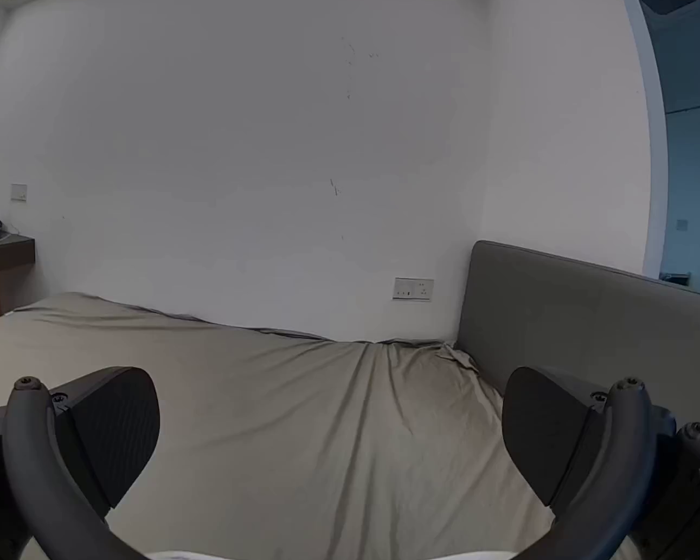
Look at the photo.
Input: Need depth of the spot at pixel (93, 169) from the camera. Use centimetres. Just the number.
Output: 105.5
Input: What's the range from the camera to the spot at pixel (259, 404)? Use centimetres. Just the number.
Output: 83.0
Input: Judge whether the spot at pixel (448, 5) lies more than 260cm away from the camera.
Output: no
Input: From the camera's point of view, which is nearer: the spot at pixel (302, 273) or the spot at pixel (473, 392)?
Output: spot at pixel (473, 392)
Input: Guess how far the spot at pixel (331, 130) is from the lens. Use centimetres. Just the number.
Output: 115.3
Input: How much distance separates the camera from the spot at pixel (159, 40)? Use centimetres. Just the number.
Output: 94.1
